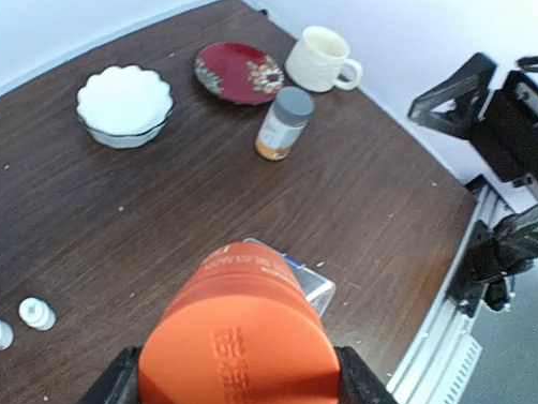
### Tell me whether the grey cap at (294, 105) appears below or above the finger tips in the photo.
Above.

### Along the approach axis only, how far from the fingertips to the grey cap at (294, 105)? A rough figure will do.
40 centimetres.

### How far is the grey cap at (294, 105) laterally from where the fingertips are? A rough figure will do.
Right 7 centimetres.

